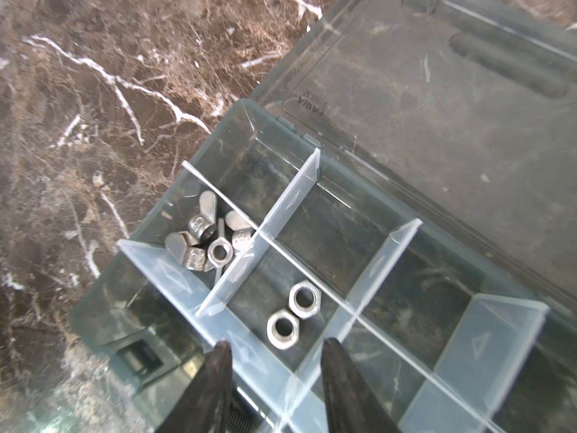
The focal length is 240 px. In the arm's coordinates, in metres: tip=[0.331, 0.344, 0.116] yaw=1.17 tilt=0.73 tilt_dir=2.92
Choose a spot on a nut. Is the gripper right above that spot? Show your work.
Nut: at (283, 323)
Going straight down, the gripper lands at: (293, 316)
Error right in the picture ~ -0.009 m
Error up in the picture ~ -0.006 m
Picture right, in the arm's axes = (cos(yaw), sin(yaw)) = (cos(1.17), sin(1.17)) = (0.390, 0.921)
Picture up, in the arm's axes = (-sin(yaw), cos(yaw)) = (-0.921, 0.390)
Move = error right * picture right + error up * picture up = -0.009 * (0.390, 0.921) + (-0.006) * (-0.921, 0.390) = (0.002, -0.011) m
Target = tip + move = (0.331, 0.344) + (0.002, -0.011) = (0.333, 0.333) m
Length of the move = sqrt(0.002**2 + (-0.011)**2) = 0.011 m
Lined up (within 0.02 m)? 0.011 < 0.02, so yes
